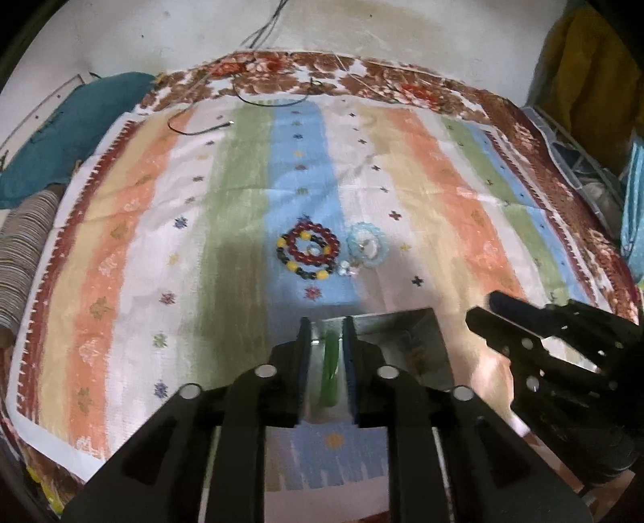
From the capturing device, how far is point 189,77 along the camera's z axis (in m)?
0.58

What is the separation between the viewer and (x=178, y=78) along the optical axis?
572 mm

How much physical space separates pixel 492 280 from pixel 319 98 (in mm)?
629

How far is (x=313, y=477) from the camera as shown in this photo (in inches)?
7.02

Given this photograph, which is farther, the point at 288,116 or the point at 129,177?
the point at 288,116

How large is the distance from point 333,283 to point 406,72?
905mm

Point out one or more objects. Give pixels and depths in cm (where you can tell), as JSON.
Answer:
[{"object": "open metal box", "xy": [402, 334], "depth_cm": 26.7}, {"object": "black cable", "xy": [220, 126]}, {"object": "pale blue bracelet", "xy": [368, 245]}, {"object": "green bangle", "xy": [330, 366]}, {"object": "teal pillow", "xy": [76, 133]}]

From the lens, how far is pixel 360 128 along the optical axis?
51.7 centimetres

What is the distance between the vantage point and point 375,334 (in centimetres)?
26.9

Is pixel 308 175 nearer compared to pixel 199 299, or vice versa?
pixel 199 299

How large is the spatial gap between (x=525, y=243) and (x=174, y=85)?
3.682 ft

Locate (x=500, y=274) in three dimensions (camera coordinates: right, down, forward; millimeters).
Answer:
(301, 15, 352)

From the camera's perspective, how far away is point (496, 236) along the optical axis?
39.7 cm

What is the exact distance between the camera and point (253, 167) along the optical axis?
404mm

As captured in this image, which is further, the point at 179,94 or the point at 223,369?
the point at 179,94

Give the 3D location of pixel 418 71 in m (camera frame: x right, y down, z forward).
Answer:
(0.372, -0.786, 0.717)

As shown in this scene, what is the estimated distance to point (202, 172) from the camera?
1.269ft

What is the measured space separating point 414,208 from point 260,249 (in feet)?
0.84
